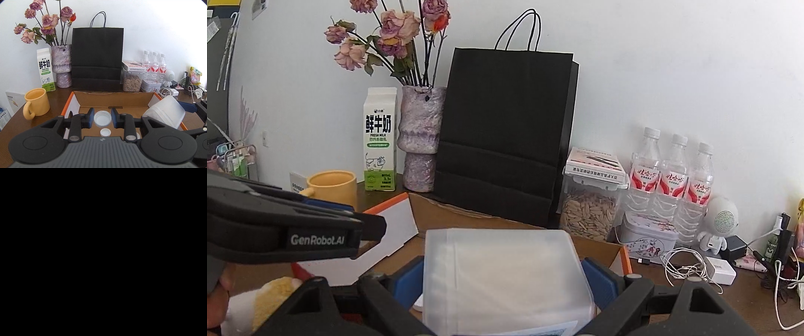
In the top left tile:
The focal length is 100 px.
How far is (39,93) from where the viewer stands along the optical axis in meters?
0.335

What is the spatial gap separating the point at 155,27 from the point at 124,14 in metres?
0.206

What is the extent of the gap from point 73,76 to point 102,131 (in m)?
0.334

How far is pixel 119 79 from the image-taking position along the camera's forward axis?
0.487 meters

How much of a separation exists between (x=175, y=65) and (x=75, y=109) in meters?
0.707

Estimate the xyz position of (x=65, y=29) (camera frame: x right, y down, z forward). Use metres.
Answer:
(-0.219, -0.338, 0.472)

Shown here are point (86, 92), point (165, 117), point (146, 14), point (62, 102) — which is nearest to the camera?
point (165, 117)

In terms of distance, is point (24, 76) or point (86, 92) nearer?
point (86, 92)

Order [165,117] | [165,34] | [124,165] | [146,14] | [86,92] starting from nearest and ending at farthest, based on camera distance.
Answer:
[124,165]
[165,117]
[86,92]
[146,14]
[165,34]

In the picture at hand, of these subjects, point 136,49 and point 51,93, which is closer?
point 51,93

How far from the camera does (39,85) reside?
2.088ft

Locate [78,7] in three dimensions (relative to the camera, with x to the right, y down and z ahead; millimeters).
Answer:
(-145, -471, 425)

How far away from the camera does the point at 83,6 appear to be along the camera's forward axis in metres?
0.420

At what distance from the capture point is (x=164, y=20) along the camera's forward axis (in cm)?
42.9

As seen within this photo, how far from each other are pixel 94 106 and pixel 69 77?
249mm

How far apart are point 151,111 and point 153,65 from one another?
0.471m

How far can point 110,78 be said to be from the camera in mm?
488

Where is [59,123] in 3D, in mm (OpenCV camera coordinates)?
(-40, 34, 77)

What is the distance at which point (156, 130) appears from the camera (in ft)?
0.200

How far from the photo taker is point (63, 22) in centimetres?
36.4

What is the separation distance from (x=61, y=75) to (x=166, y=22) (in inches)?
29.30

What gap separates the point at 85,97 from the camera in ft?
1.157

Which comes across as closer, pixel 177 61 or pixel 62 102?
pixel 62 102
